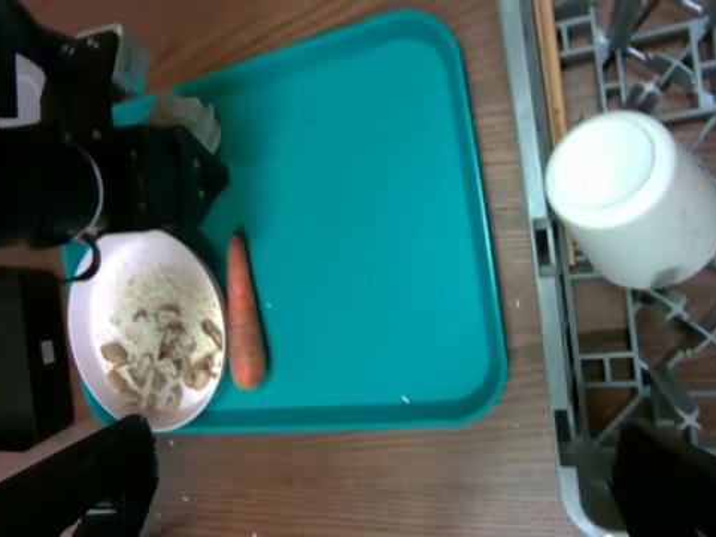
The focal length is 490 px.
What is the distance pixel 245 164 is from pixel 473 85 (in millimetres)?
198

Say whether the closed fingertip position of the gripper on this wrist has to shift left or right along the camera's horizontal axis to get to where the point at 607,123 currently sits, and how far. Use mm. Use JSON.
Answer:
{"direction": "right", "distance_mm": 108}

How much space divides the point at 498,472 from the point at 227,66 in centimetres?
39.7

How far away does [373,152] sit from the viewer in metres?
0.371

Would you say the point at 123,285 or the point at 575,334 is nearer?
the point at 575,334

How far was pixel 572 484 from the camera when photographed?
0.767 feet

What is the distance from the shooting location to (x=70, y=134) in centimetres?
28.8

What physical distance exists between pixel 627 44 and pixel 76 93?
33.1 centimetres

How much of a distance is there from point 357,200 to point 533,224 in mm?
168

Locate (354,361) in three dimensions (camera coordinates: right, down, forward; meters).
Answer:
(-0.002, 0.074, 0.386)

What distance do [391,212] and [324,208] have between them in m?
0.057

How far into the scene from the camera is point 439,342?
1.174 feet

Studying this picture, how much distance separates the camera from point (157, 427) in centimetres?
44.6

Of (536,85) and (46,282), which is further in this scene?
(46,282)

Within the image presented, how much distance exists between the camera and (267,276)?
1.354ft

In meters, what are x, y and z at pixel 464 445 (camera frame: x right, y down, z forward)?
(0.080, 0.132, 0.357)

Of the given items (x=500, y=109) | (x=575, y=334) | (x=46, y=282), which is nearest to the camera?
(x=575, y=334)

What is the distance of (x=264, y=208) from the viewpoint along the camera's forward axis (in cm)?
41.1

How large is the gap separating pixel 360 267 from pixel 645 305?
19.9cm

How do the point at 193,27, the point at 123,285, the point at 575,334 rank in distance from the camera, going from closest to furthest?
the point at 575,334 < the point at 193,27 < the point at 123,285

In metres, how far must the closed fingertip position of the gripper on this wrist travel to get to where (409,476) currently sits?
0.311

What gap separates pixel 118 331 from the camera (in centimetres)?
47.3

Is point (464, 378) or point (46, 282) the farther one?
point (46, 282)

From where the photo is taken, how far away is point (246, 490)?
0.437m

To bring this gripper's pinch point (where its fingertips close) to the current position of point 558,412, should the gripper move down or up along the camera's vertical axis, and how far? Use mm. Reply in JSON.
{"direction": "down", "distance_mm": 39}

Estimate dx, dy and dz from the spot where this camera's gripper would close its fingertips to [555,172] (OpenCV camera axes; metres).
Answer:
(0.089, -0.080, 0.129)

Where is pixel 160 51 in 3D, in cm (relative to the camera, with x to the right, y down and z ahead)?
(-18.1, -20.0, 45.2)
